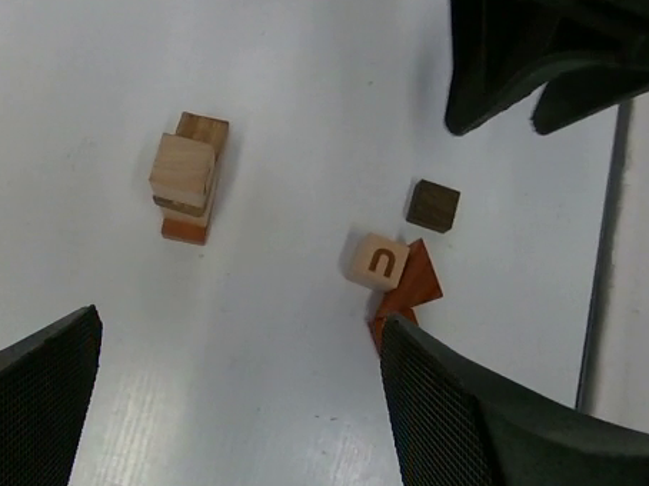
The plain tan cube seen at x=380, y=259 width? Give it in centimeters.
3.3 centimeters.
2 centimeters: is the dark brown cube seen at x=435, y=202 wider than that?
Yes.
